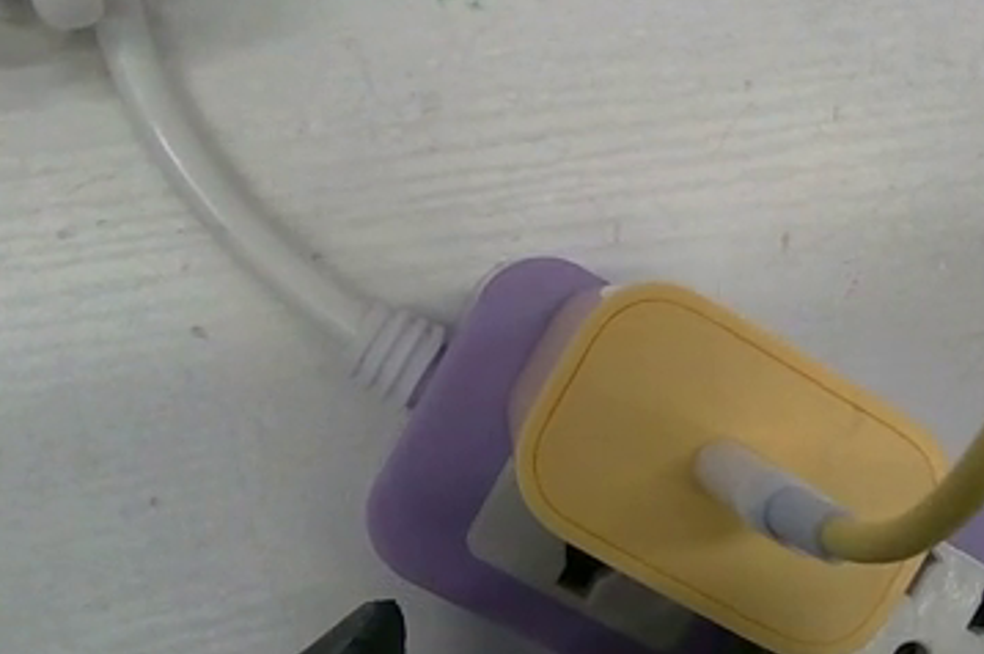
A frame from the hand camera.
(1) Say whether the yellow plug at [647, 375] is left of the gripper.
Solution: No
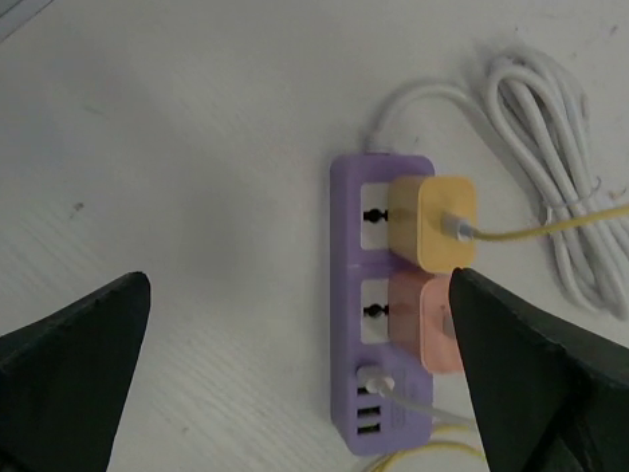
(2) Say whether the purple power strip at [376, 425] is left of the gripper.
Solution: No
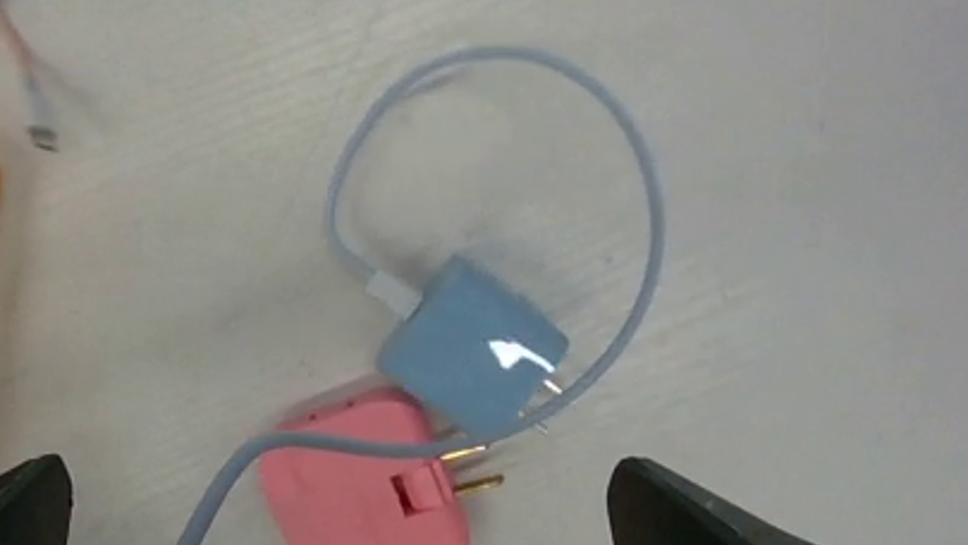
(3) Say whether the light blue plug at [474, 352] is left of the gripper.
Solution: No
